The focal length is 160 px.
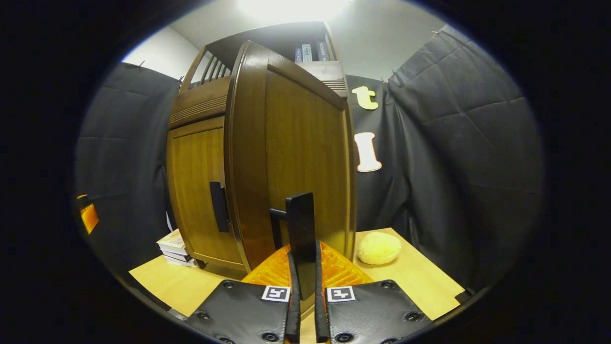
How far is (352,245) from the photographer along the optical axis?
1.229ft

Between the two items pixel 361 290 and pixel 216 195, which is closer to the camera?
pixel 361 290

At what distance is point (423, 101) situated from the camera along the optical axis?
704 mm

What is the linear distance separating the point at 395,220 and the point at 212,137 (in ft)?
4.20

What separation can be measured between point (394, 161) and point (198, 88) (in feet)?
4.25

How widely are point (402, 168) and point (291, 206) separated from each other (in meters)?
1.14

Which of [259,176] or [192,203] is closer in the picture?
[259,176]

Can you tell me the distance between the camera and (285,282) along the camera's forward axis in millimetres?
71

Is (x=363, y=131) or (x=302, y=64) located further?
(x=363, y=131)

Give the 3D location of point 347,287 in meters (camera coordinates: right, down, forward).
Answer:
(0.022, 0.068, 0.059)

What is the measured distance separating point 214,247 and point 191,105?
1.621 ft

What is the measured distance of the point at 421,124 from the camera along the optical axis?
30.69 inches

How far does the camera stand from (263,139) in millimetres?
152

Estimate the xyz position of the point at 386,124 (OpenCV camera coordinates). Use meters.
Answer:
(0.668, -0.453, 1.133)

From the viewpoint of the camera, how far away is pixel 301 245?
4.57 inches

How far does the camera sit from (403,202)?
0.97 meters

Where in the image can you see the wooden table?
[415, 281]

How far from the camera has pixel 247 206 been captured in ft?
0.44
